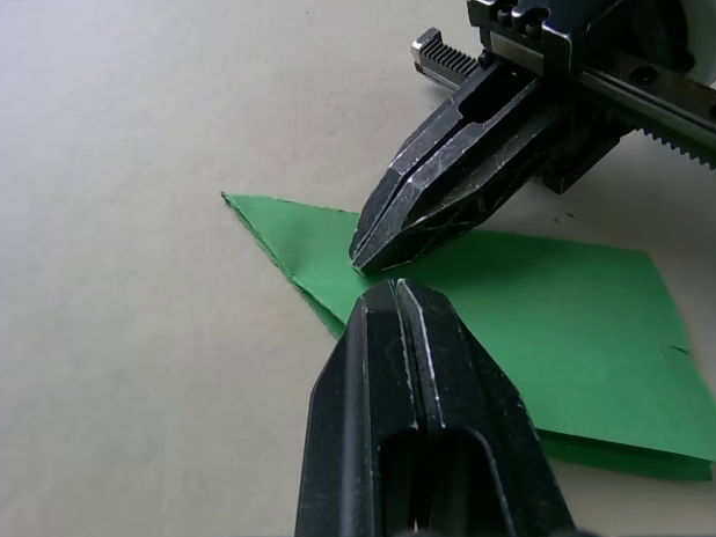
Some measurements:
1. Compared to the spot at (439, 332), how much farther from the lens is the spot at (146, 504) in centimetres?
~3.6 cm
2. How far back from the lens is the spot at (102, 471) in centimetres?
~10.9 cm
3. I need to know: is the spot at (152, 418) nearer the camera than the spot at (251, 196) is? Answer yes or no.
yes
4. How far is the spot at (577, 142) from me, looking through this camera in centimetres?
~13.4 cm
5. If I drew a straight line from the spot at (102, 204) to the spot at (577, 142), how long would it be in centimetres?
~15.2 cm
